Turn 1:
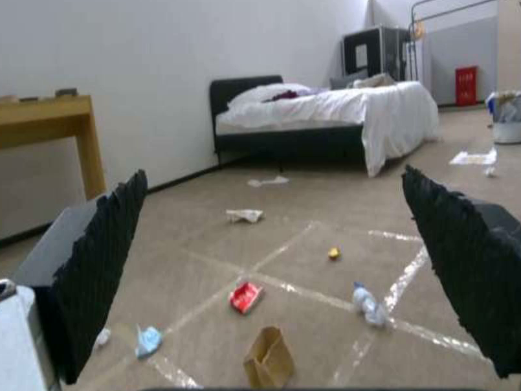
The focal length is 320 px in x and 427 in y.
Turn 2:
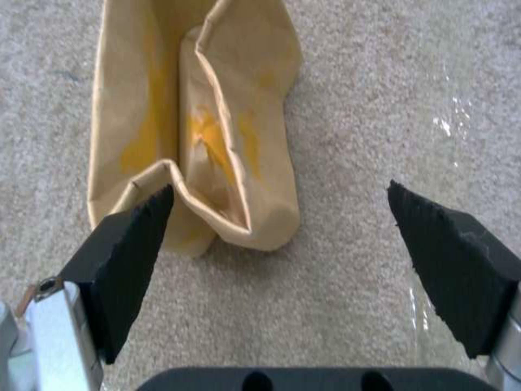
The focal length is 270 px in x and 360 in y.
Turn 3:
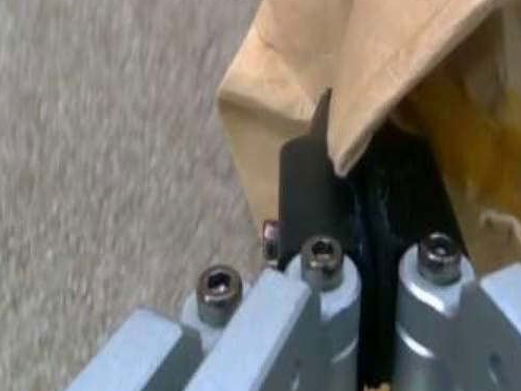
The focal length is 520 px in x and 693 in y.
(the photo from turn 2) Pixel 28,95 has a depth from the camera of 19 cm.
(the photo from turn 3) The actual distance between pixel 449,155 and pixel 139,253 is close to 10 cm.
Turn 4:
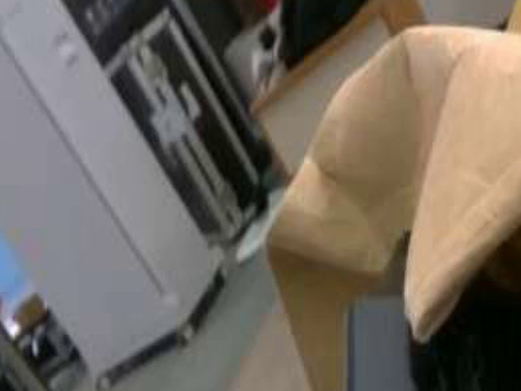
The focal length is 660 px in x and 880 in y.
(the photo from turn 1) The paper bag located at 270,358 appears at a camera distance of 87 cm.
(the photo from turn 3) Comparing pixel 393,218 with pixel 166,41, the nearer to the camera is pixel 393,218.
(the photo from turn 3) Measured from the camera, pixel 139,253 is 16 cm away.
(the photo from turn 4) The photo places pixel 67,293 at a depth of 243 cm.
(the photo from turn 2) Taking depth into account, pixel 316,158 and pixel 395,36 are 10 cm apart.
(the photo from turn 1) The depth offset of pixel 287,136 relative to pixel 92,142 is 69 cm.
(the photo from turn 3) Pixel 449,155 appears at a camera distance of 12 cm.
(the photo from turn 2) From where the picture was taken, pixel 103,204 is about 12 cm away.
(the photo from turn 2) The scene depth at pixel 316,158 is 18 cm.
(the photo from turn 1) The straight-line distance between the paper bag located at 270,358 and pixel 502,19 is 642 cm.
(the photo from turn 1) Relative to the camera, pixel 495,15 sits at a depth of 533 cm.
